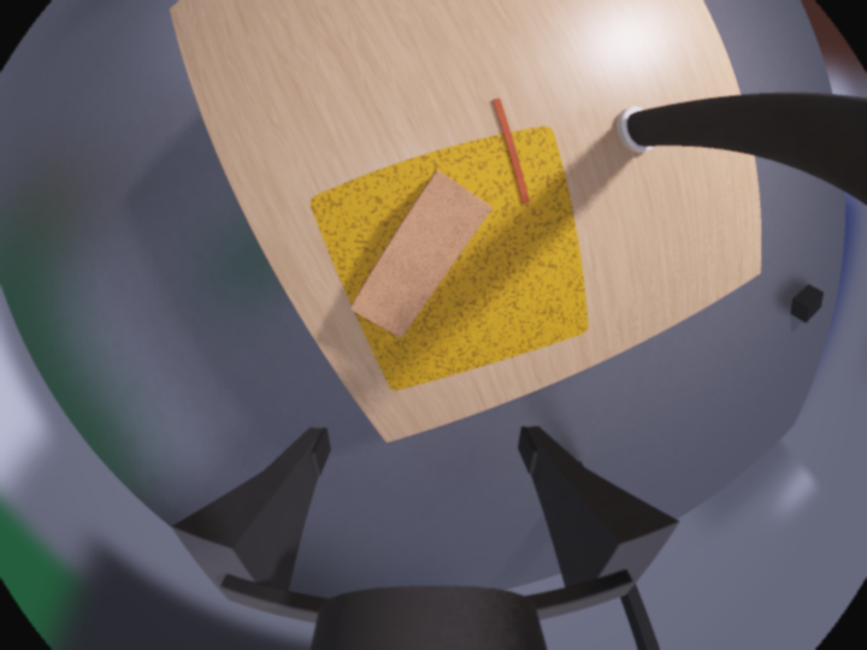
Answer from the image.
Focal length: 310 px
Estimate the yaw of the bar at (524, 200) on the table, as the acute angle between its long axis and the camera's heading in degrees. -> 13°
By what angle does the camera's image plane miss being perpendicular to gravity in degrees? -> 25°
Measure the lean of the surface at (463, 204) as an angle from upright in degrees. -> 90°
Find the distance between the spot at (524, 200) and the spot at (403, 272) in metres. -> 0.24 meters
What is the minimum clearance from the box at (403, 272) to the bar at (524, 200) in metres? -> 0.07 meters
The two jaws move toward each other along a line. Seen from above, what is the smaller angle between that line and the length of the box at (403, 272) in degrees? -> 57°
